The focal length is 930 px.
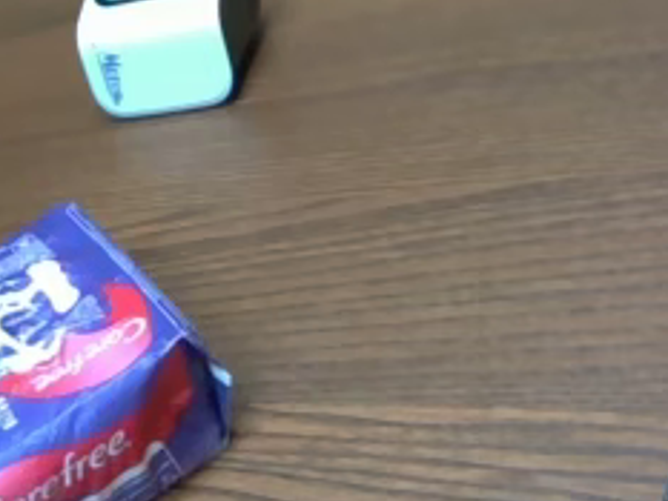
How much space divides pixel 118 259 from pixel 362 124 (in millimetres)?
180

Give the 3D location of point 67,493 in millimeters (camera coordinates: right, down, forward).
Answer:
(-83, 76, 286)

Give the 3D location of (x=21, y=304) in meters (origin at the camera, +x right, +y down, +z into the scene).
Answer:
(-0.111, 0.020, 0.320)

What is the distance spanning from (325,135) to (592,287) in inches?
6.69

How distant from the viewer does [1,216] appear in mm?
491

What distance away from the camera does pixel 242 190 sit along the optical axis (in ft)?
1.486

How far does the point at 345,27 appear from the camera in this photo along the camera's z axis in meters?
0.563

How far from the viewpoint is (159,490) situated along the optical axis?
311 millimetres

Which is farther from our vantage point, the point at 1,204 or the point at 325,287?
the point at 1,204

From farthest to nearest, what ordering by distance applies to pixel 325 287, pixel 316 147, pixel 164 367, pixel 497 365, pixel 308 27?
1. pixel 308 27
2. pixel 316 147
3. pixel 325 287
4. pixel 497 365
5. pixel 164 367

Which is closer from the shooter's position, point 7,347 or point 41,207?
point 7,347

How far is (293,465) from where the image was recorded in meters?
0.317

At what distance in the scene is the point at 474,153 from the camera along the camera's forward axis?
43.0cm

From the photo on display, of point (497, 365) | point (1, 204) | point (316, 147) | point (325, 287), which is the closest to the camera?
point (497, 365)

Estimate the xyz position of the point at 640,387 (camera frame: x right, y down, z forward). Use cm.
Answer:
(9.4, 4.2, 31.2)

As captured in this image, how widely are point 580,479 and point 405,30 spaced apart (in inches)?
12.47

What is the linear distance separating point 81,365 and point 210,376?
0.140 ft

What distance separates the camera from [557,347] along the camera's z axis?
333 millimetres

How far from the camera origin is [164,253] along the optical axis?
428 mm

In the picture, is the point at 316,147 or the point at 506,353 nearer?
the point at 506,353

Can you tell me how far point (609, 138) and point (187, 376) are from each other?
0.719 feet

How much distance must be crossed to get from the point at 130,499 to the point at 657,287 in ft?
0.639

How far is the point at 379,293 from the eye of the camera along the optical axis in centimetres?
37.3
